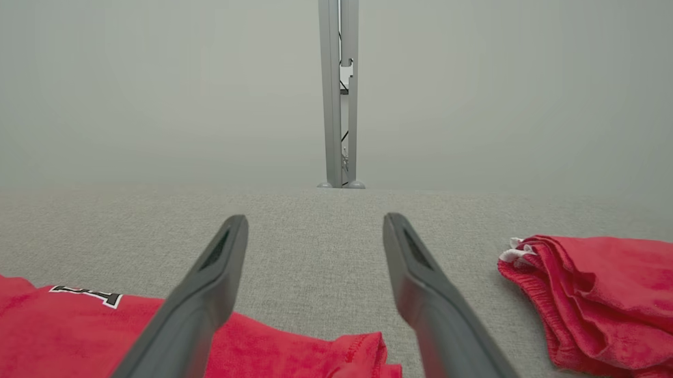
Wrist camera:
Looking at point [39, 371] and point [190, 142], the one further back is point [190, 142].
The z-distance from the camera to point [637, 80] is 63.3 centimeters.
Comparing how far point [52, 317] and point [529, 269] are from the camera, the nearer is point [52, 317].
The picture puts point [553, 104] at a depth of 66.7 centimeters.
